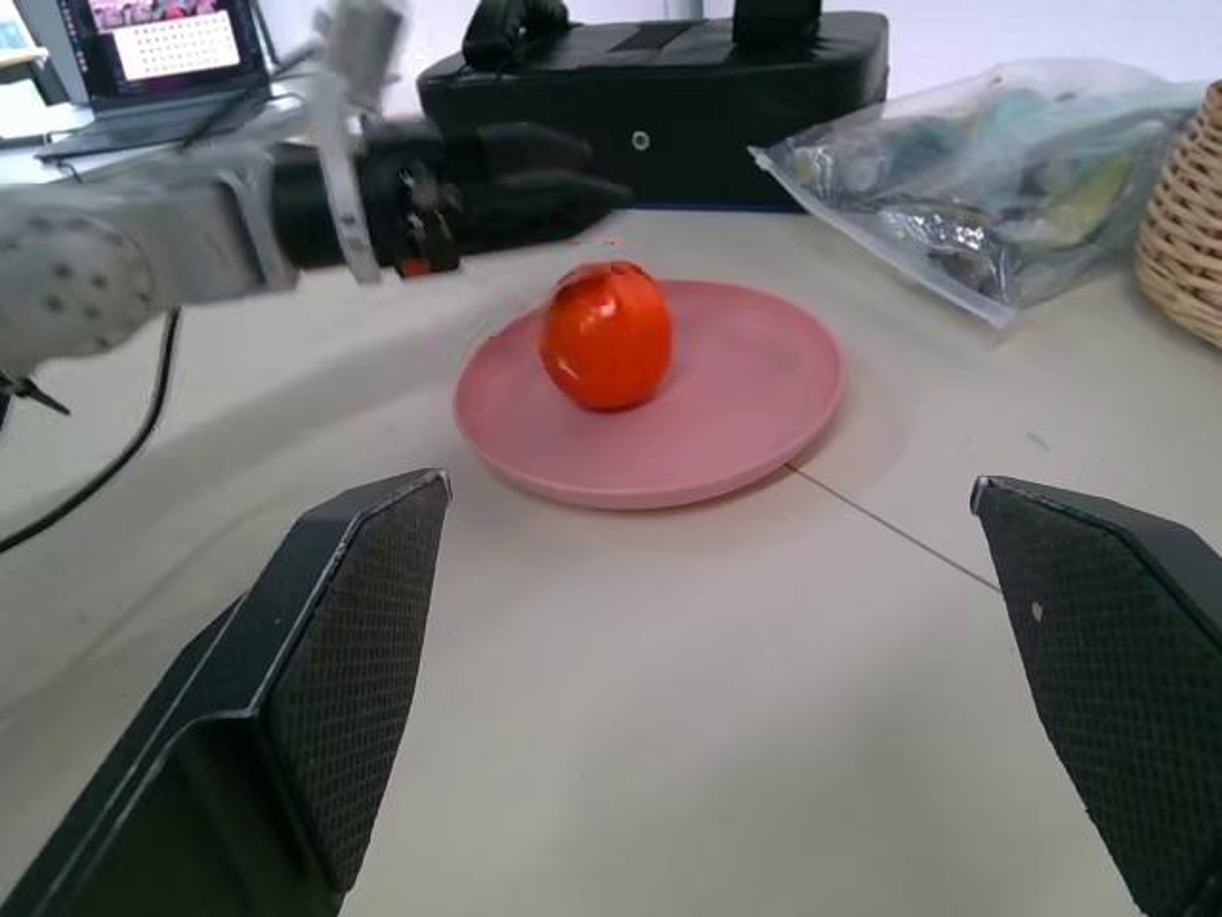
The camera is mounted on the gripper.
Q: Wider than 6.3 inches? I mean the fruit. (Y/N)
A: N
Q: Along the viewing direction, how far away is the plate in inches? Leave out the unit.
A: 16.0
Q: I want to know how far the fruit is from the camera. Use inches. Leave out the unit.
A: 14.5
